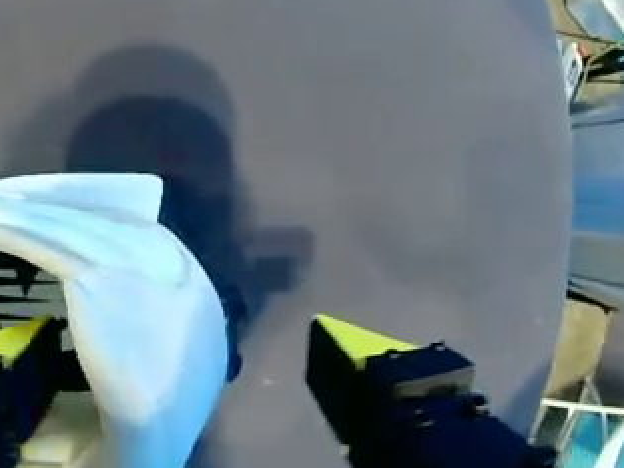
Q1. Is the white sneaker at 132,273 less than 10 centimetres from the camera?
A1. Yes.

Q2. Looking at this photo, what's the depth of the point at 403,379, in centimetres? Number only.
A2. 7.8

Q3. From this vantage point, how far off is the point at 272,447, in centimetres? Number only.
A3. 20.3

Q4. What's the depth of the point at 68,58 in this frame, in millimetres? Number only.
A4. 141

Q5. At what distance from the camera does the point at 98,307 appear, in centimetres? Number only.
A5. 6.8

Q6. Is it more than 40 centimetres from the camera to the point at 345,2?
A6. No.

